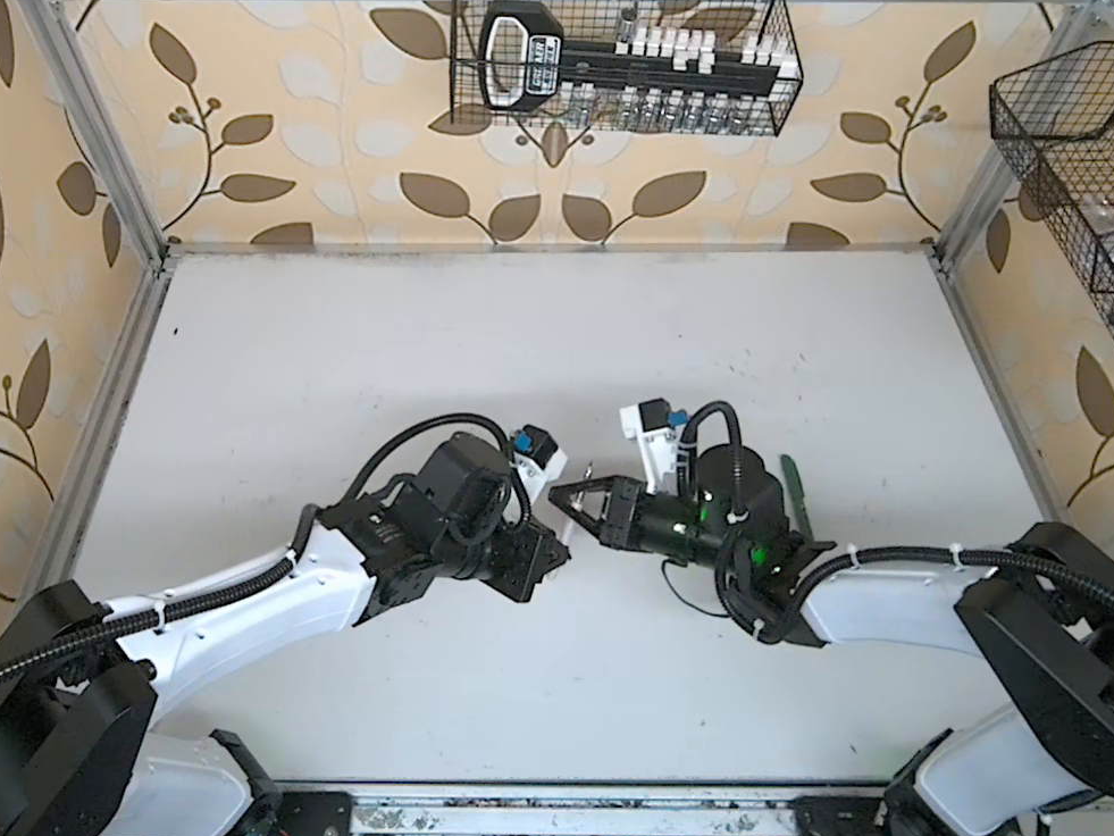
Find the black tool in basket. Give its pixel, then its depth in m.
(526, 64), 0.854 m
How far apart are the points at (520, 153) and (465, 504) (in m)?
0.607
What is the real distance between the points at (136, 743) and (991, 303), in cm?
119.1
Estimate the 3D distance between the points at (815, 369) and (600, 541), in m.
0.483
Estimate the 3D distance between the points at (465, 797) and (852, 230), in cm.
92.9
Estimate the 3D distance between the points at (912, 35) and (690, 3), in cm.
28.2
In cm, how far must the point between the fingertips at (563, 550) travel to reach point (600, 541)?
7.0
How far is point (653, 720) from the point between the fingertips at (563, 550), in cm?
18.7
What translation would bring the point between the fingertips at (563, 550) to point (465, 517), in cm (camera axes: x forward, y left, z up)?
-15.8, 9.1, 6.7
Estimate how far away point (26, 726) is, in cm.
45.4
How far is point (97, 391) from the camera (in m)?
1.133
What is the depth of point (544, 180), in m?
1.163
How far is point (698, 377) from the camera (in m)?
1.078
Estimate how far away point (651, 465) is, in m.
0.788
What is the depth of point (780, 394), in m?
1.070
